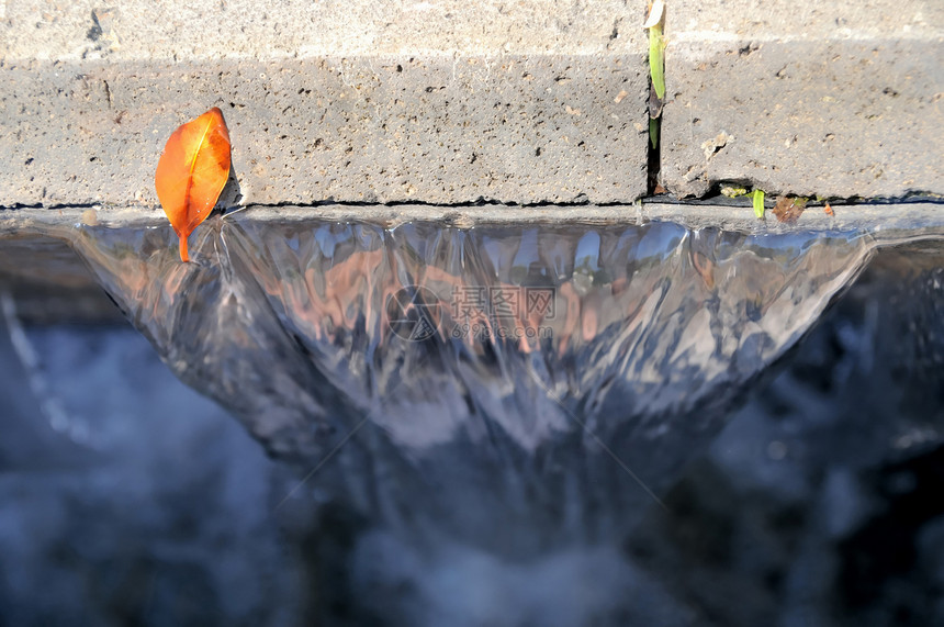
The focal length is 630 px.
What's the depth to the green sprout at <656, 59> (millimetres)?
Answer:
199
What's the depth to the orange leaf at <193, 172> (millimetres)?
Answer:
214
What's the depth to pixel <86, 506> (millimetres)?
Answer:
241
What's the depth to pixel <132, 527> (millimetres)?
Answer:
238
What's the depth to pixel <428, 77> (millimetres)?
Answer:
204
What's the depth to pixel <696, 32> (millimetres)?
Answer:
198
